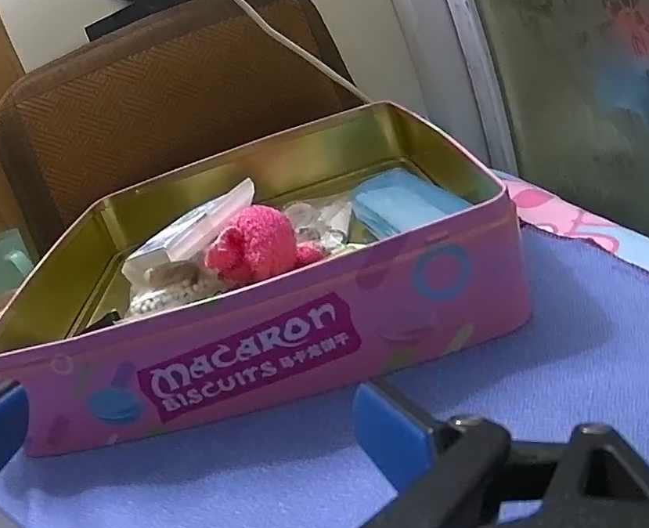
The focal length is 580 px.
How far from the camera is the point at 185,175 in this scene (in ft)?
1.791

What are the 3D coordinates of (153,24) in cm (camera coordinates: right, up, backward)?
(-16.4, 24.2, -53.4)

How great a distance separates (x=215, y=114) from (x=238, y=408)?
36.7 centimetres

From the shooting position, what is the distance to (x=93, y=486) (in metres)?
0.263

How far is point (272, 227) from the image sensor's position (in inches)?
14.16

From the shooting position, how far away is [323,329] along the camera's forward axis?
0.890 feet

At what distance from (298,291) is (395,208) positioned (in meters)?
0.144

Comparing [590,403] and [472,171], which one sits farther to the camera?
[472,171]

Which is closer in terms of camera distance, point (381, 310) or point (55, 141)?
point (381, 310)

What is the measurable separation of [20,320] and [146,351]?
0.452ft

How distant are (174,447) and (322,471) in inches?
3.36

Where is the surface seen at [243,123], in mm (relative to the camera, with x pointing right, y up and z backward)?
(-80, 144, -583)

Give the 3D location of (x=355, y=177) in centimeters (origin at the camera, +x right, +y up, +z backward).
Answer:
(3.0, 8.2, -55.6)

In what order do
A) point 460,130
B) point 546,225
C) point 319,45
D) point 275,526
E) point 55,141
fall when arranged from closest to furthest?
point 275,526, point 546,225, point 55,141, point 319,45, point 460,130

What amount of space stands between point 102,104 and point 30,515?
16.19 inches

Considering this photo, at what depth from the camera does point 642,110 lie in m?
0.438

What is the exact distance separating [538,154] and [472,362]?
0.411m

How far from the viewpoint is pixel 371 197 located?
41.9 cm

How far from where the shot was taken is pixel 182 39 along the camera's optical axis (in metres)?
0.539

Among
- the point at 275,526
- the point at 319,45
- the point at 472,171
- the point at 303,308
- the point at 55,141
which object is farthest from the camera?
the point at 319,45

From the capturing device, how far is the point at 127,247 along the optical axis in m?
0.561

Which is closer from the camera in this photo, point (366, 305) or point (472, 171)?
point (366, 305)

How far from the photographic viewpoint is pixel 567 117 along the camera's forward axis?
0.539m
